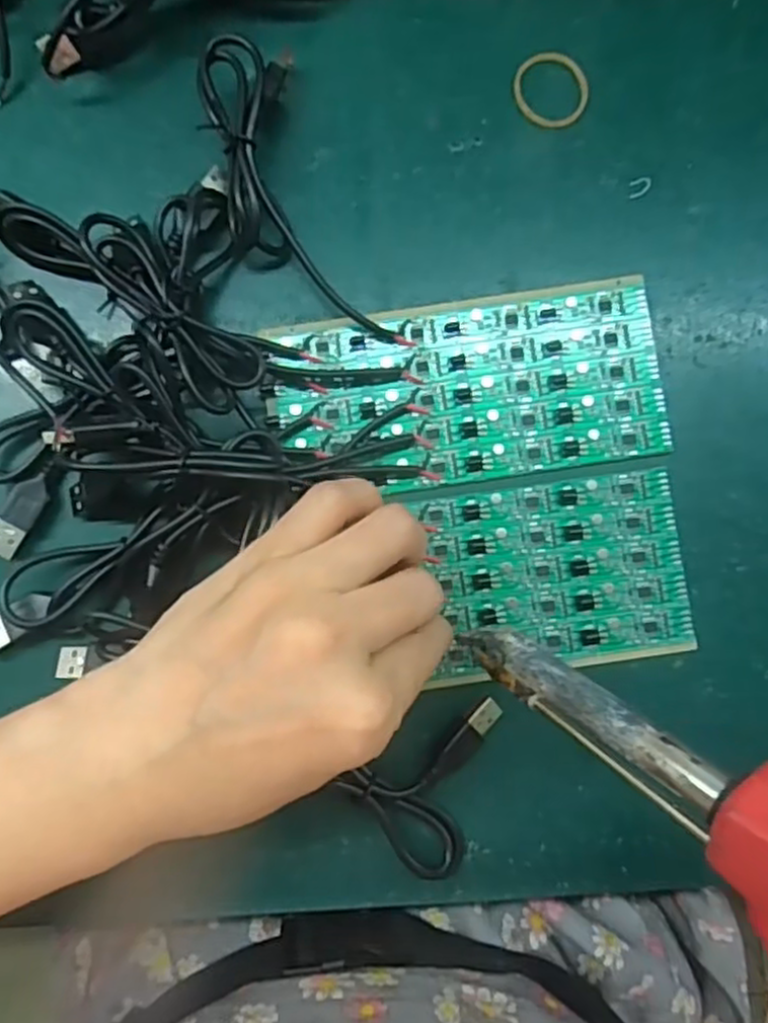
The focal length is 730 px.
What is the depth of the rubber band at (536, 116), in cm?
29.3
